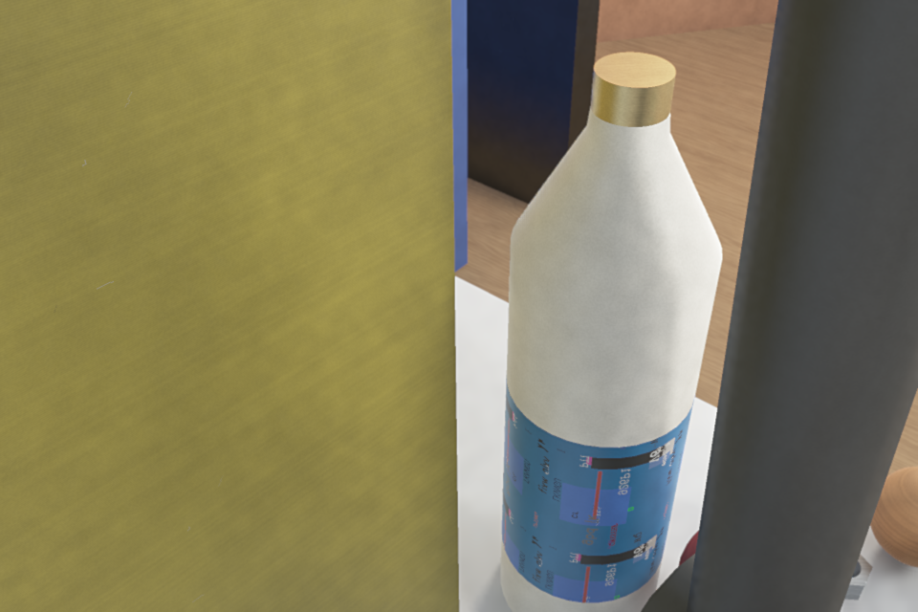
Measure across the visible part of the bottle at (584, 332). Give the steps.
Real size ≈ 8.4 cm
Edge pixels: (508, 330), (706, 336)
Apparent size = sqrt((706 - 508)^2 + (336 - 330)^2) = 198 px
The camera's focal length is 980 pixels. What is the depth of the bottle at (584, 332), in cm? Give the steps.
Depth = focal length * real size / apparent size = 980 * 8.4 / 198 = 41.6 cm
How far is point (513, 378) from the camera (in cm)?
44.1
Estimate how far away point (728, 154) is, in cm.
214.5
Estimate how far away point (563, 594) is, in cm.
49.6
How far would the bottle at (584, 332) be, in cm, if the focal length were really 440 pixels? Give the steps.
Depth = focal length * real size / apparent size = 440 * 8.4 / 198 = 18.7 cm
